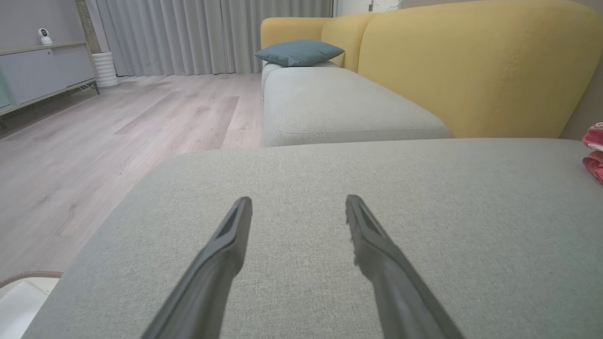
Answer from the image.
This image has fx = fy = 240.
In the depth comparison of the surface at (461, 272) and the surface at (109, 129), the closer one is the surface at (461, 272).
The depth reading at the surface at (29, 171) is 110.0 cm.
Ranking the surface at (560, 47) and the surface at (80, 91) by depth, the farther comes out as the surface at (80, 91).
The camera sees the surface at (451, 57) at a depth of 78.8 cm.
